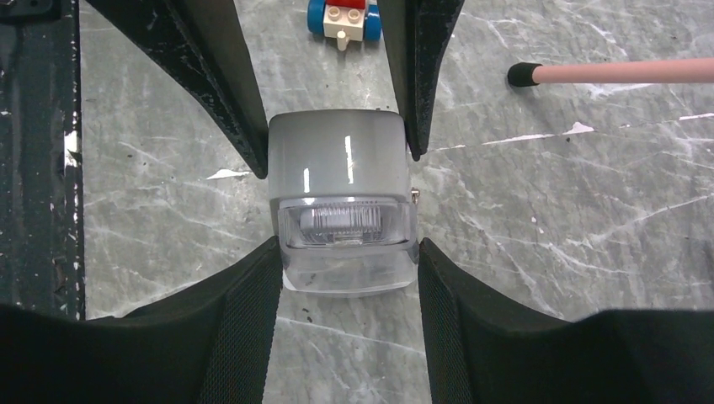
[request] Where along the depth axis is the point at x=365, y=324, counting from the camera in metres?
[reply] 0.282 m.
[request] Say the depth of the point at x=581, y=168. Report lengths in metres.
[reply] 0.305 m.
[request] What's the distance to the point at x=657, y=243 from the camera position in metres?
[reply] 0.297 m.
